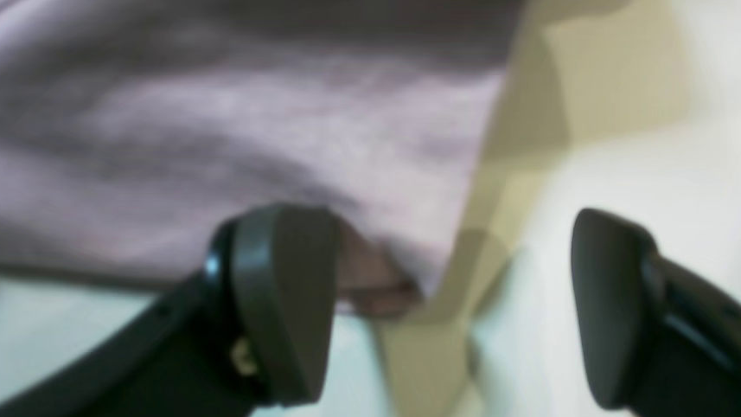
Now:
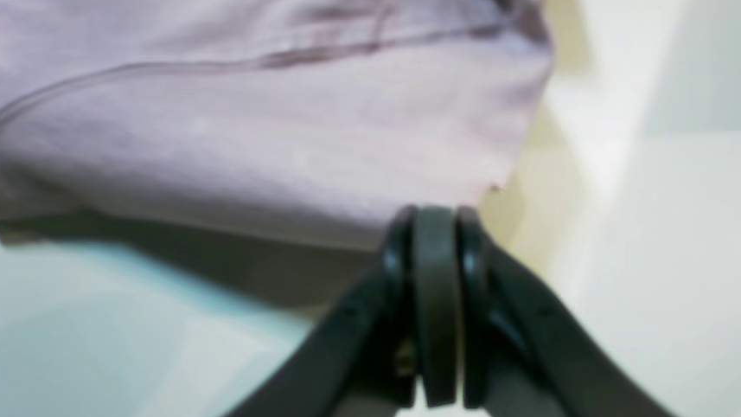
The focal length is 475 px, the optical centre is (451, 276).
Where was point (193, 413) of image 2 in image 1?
out of view
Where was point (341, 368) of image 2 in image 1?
on the gripper
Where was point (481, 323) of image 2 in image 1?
on the gripper
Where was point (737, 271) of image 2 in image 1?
out of view
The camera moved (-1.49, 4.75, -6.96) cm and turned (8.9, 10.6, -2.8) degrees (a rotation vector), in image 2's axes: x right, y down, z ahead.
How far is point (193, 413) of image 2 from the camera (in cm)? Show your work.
Match in image 1: out of view, so can't triangulate
Estimated depth ≈ 18.2 cm
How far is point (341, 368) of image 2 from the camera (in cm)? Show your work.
Match in image 1: it moves with the camera, so can't triangulate
Estimated depth ≈ 7.1 cm
